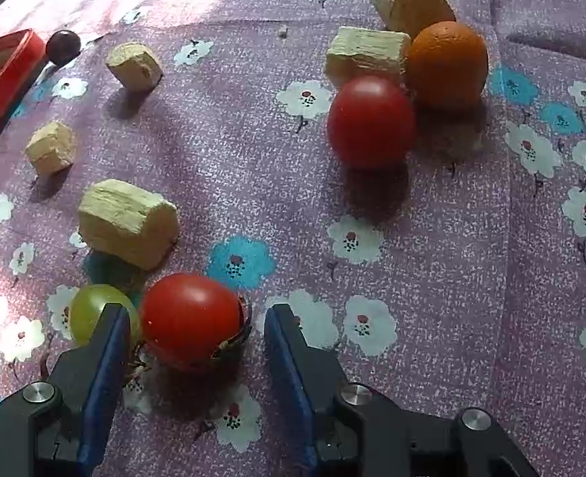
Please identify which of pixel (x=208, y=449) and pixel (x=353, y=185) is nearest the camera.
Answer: Pixel (x=208, y=449).
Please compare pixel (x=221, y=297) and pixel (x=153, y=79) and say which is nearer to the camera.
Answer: Pixel (x=221, y=297).
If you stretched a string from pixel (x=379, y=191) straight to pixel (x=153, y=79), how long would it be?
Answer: 0.139 m.
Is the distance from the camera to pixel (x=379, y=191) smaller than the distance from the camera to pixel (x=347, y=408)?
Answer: No.
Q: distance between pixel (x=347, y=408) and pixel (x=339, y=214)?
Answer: 0.080 m.
